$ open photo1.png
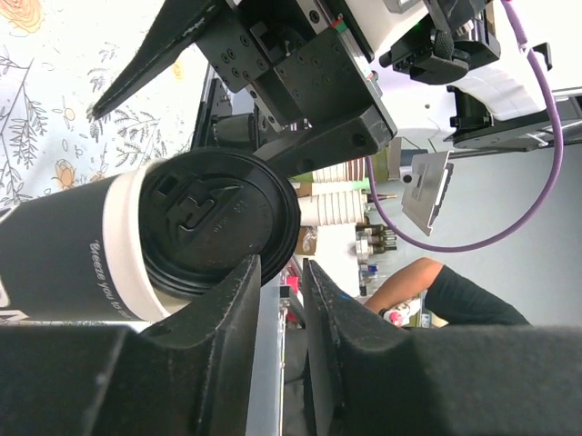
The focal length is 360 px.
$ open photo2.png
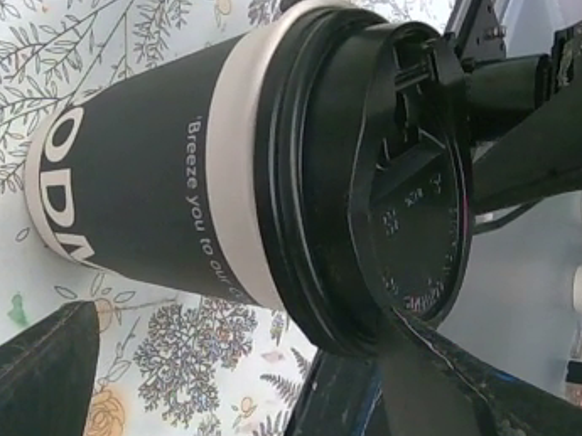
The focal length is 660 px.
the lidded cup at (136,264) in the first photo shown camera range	145 mm.
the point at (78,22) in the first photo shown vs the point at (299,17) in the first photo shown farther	The point at (78,22) in the first photo shown.
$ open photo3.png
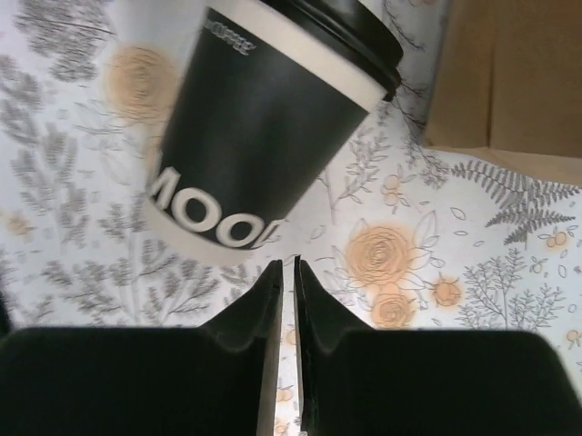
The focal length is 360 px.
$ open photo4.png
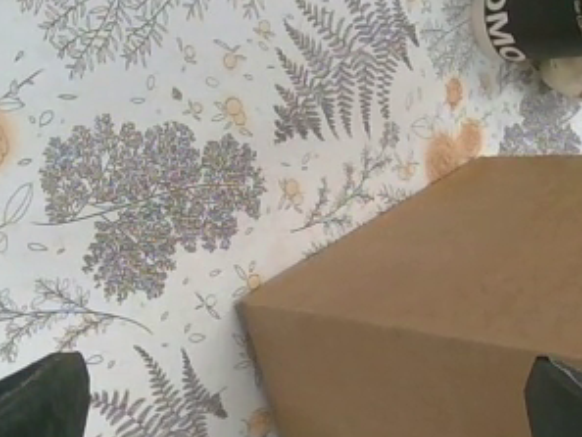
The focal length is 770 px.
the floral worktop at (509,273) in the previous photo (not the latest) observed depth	241 mm.
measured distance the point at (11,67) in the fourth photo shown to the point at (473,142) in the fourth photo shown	357 mm.
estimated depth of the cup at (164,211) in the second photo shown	160 mm.
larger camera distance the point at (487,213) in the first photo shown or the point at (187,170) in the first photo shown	The point at (487,213) in the first photo shown.
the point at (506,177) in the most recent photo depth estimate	517 mm.
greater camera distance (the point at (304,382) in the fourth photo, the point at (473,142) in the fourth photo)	The point at (473,142) in the fourth photo.
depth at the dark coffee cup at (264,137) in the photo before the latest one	129 mm.
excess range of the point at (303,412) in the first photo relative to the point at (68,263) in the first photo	854 mm.
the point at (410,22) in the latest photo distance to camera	532 mm.
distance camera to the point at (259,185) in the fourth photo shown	433 mm.
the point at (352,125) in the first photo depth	169 mm.
